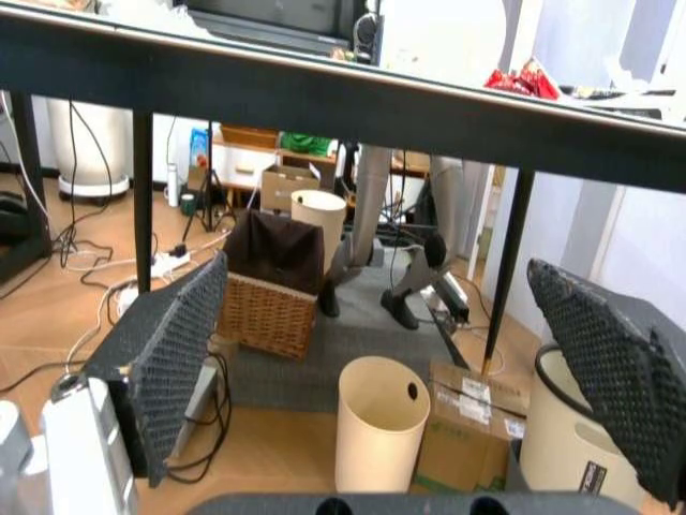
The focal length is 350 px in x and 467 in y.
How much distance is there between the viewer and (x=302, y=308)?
3.559 feet

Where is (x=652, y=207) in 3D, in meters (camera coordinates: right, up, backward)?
(0.966, 0.121, -1.057)

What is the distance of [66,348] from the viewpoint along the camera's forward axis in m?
1.19

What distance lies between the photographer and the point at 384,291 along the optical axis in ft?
5.34

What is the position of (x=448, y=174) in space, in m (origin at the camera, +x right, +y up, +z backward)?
(0.367, 0.215, -1.162)

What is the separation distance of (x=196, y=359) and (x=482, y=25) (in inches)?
14.85

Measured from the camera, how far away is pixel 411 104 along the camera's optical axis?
28.7cm

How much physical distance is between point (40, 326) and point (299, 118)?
1.46 metres

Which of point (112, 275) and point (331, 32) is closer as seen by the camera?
point (112, 275)

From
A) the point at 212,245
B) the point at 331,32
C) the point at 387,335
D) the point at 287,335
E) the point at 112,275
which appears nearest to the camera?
the point at 287,335

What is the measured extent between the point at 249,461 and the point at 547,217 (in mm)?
1461

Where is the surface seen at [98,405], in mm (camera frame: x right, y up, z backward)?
(-46, -21, -66)

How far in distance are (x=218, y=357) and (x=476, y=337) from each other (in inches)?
45.01

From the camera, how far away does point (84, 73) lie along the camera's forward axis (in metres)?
0.26

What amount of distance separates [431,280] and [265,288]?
0.62m

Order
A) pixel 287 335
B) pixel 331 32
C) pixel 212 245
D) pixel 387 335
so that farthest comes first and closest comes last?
1. pixel 331 32
2. pixel 212 245
3. pixel 387 335
4. pixel 287 335

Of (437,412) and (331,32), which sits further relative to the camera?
(331,32)

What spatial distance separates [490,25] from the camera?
1.154ft

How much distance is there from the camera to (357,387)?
0.93m

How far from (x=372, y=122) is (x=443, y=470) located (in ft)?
2.74

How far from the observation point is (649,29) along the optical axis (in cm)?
111.7

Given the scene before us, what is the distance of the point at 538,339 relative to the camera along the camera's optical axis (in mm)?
1693

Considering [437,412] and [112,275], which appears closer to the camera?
[437,412]
